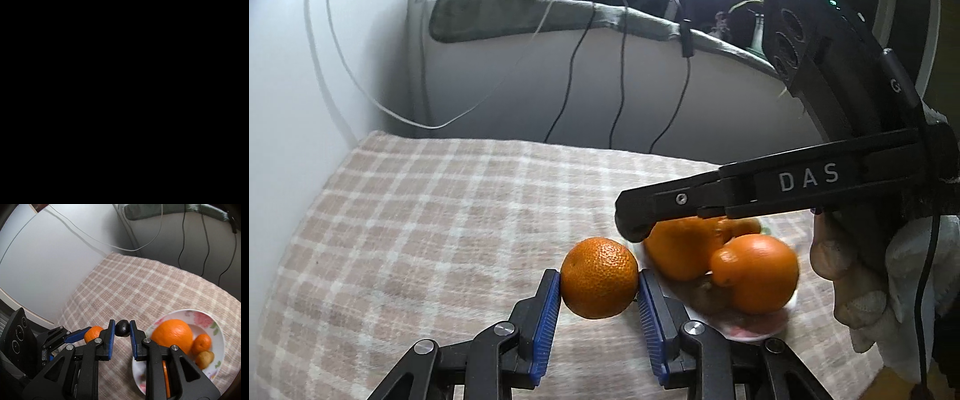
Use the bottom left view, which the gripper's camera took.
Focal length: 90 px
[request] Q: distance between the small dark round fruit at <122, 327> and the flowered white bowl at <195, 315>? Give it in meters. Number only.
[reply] 0.134
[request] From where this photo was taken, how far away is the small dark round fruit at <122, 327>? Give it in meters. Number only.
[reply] 0.115
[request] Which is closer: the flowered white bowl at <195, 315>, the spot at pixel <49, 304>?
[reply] flowered white bowl at <195, 315>
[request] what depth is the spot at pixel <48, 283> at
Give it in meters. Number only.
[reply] 0.289
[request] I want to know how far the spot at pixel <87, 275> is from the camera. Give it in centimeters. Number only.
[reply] 39.4
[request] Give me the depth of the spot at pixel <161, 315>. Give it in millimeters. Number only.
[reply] 184
